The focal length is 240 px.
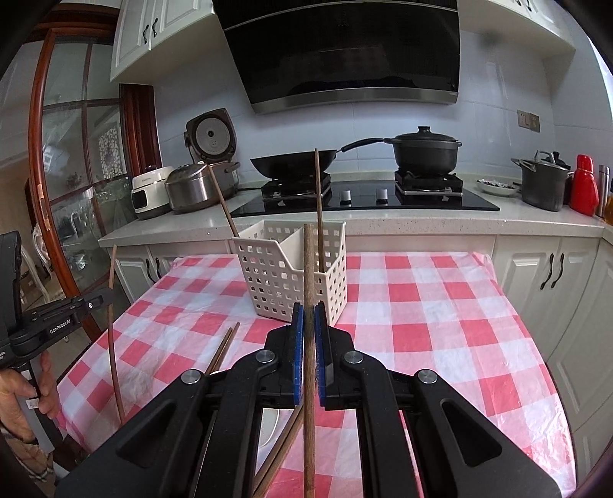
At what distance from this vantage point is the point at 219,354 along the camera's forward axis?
31.5 centimetres

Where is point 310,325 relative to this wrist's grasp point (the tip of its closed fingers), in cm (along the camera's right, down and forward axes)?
(0.0, 0.2, -0.8)

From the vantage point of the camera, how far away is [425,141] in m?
0.58

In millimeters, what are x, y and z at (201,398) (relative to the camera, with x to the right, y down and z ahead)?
(-34, 46, 59)

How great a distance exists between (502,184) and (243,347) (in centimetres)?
103.9

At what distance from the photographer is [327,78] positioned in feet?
2.46

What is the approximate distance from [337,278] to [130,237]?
32.94 inches

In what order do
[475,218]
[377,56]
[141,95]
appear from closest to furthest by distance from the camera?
[475,218] → [377,56] → [141,95]

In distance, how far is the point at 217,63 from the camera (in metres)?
0.88

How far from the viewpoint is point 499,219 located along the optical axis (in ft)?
1.42

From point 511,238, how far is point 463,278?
24.8 centimetres

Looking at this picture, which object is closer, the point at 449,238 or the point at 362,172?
the point at 449,238

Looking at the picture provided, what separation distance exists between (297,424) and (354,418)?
0.205ft

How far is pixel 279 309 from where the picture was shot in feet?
1.19

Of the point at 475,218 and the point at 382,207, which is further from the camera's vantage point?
the point at 382,207

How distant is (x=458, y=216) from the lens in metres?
0.47

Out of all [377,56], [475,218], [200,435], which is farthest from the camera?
[377,56]

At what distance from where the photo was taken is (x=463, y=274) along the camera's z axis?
41.8 cm

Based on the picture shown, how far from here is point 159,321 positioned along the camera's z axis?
0.40 meters

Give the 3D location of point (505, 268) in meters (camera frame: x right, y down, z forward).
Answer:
(0.563, 0.044, 0.501)

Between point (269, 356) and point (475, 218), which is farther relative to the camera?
point (475, 218)

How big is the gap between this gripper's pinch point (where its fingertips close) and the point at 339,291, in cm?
22.5

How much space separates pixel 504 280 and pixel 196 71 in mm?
1670

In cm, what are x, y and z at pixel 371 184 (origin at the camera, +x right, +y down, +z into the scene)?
(24.1, -25.9, 84.6)

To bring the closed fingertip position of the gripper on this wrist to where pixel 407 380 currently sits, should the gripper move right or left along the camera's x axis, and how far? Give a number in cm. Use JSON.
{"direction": "right", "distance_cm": 3.5}

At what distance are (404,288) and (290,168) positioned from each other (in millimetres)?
515

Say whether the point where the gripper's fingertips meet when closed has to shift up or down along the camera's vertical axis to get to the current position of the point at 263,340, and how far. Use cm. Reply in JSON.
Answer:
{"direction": "down", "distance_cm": 9.6}
